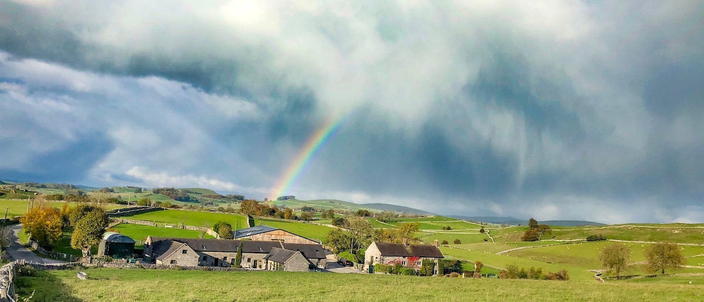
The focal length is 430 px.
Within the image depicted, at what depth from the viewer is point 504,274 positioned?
70188mm

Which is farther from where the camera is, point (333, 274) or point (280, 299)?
point (333, 274)

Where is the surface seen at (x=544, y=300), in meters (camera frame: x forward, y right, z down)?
(32.50, 14.50, 11.26)

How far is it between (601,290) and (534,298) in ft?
34.1

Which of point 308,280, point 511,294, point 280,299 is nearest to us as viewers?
point 280,299

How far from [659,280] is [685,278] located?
461 centimetres

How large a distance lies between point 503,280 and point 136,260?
172 ft

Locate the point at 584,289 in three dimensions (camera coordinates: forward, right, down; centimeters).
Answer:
(4103, 2210, 1315)

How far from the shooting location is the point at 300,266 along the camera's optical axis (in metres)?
71.1

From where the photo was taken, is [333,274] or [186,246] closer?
[333,274]

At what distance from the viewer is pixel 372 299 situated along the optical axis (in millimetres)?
30359

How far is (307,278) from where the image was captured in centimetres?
4838

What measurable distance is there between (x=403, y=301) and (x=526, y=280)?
3102cm

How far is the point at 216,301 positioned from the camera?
26938 mm

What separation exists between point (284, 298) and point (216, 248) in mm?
52248

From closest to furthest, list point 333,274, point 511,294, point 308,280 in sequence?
point 511,294
point 308,280
point 333,274

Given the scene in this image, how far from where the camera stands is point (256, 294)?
101 feet

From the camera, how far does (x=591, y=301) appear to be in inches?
1266

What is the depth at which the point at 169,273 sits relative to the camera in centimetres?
4938

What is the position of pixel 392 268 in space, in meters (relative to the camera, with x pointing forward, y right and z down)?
(76.62, 7.13, 20.82)

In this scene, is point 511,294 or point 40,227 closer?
point 511,294

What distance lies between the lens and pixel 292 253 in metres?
72.5

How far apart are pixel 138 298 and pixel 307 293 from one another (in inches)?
454
